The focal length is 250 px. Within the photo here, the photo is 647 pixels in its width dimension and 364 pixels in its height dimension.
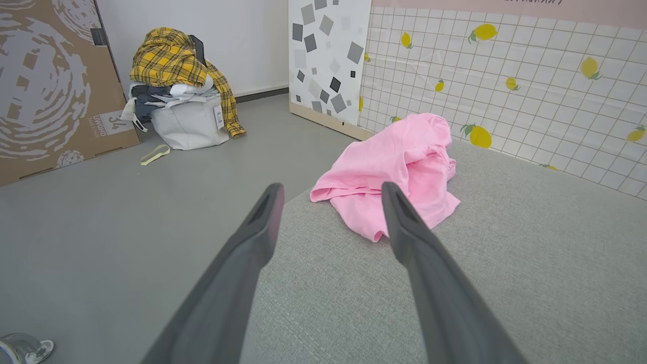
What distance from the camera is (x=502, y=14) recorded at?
2.438ft

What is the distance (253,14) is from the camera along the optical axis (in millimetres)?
1562

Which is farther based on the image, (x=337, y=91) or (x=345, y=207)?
(x=337, y=91)

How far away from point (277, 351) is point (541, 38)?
3.340 ft

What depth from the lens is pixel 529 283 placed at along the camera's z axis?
22.9cm

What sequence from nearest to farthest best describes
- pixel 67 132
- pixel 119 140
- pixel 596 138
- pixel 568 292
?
pixel 568 292 < pixel 596 138 < pixel 67 132 < pixel 119 140

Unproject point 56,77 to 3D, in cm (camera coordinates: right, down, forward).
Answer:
(-100.6, -36.2, 88.6)

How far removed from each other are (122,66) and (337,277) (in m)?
1.54

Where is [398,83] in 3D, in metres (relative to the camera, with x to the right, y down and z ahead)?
(0.331, -0.383, 1.054)

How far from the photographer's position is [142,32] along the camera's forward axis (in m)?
1.21

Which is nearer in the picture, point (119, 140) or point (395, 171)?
point (395, 171)

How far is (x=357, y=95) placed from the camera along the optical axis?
1.21m

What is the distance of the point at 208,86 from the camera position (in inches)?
41.64

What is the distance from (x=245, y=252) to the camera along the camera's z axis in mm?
75

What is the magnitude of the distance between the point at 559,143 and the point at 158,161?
1.53 meters

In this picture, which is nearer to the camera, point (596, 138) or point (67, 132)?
point (596, 138)

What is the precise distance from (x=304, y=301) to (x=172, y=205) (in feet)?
2.65

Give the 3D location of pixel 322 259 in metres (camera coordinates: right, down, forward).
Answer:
(0.001, 0.094, 0.267)

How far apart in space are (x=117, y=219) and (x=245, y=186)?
426 millimetres

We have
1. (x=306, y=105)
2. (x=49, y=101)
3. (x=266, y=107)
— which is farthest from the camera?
(x=266, y=107)

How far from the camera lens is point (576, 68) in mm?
673

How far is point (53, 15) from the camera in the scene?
2.623ft

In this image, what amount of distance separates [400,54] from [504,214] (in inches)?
34.75
